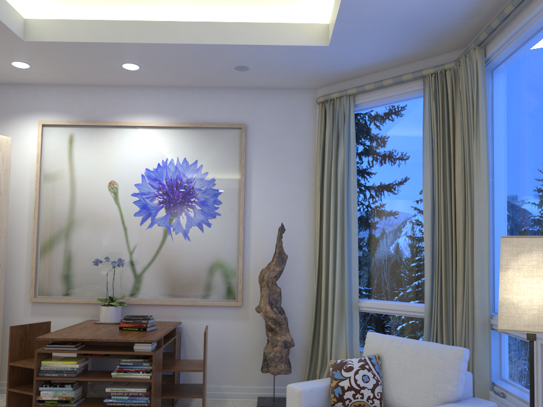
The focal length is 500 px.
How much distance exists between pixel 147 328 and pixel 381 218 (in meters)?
1.84

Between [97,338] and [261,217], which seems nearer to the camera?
[97,338]

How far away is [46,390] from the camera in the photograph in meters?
3.03

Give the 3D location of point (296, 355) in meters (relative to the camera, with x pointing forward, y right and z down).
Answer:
(3.92, 0.20, 1.20)

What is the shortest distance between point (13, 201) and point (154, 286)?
52.6 inches

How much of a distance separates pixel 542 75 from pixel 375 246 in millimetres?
1637

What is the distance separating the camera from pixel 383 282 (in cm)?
364

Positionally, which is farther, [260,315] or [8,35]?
[260,315]

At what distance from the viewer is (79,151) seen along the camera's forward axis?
409 cm

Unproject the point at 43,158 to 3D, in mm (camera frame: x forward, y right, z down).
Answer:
(4082, -1849, -362)

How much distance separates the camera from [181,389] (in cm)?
345

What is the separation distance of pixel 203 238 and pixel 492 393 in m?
2.31

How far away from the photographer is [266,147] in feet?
13.5

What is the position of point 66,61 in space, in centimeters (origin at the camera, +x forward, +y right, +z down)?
(366, -147, -102)

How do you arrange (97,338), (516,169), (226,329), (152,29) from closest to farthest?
(516,169)
(97,338)
(152,29)
(226,329)

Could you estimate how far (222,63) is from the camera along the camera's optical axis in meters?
3.65

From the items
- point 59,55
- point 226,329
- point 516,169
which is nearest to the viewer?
point 516,169

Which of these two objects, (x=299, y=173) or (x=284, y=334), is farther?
(x=299, y=173)

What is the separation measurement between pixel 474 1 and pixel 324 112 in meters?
1.47

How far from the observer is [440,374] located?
2362mm

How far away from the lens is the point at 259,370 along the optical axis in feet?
12.8

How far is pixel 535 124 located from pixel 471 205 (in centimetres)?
64

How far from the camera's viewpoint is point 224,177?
4.07 metres
